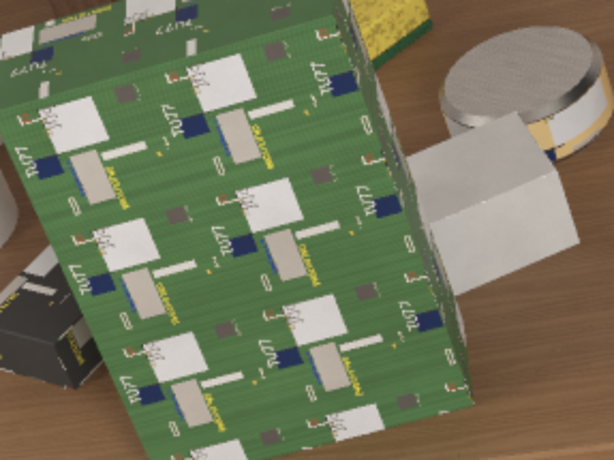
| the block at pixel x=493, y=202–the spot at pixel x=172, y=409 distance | 0.6 ft. |
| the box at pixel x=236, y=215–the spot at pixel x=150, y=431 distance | 0.4 ft. |
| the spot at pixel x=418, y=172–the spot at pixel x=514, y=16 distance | 0.7 ft. |
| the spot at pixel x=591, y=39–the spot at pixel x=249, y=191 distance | 1.0 ft. |
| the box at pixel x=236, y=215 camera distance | 3.7 ft. |
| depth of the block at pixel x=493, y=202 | 4.1 ft. |
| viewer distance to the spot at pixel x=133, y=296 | 3.8 ft. |
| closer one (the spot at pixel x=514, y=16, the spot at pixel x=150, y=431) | The spot at pixel x=150, y=431. |
